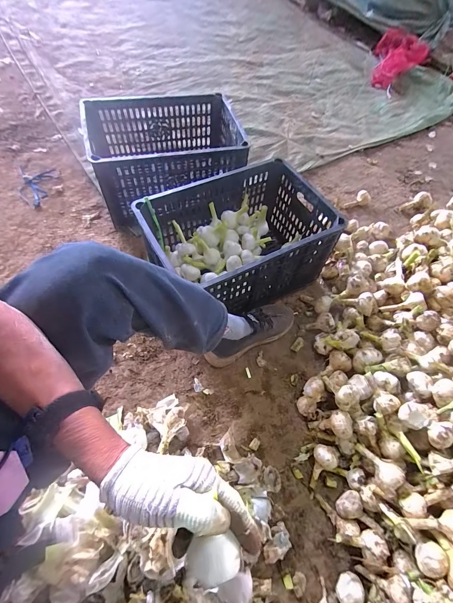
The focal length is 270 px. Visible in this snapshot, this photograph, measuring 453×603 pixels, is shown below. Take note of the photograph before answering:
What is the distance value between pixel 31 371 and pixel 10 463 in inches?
7.07

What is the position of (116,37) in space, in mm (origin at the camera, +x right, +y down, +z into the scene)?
(-579, -1393, 1536)

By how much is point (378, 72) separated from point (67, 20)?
1.613 m

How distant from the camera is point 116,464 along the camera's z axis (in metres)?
0.242

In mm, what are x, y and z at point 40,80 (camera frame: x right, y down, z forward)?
(-788, -936, 1225)

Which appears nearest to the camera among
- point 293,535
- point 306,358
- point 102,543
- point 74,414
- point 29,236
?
point 74,414

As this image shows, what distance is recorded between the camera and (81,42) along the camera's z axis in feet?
4.712

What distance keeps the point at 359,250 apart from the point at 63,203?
0.980 meters

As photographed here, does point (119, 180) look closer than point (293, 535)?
No

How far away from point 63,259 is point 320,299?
624 millimetres

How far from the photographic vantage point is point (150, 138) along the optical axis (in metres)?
0.964

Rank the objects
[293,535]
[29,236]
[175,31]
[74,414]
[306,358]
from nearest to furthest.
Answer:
[74,414] < [293,535] < [306,358] < [29,236] < [175,31]

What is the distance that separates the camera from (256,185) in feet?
2.628

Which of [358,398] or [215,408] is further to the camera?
[215,408]

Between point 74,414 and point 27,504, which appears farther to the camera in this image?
point 27,504

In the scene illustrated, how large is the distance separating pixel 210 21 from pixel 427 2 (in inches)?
43.70

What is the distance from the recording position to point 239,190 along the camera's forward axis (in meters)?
0.797

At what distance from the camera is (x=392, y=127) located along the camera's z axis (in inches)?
50.65

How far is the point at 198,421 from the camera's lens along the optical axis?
0.625m

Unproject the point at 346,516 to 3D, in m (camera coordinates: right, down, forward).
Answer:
(0.240, 0.432, 0.516)

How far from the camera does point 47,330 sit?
32.9cm

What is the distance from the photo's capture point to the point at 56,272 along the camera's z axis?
1.046ft

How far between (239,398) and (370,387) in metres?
0.299
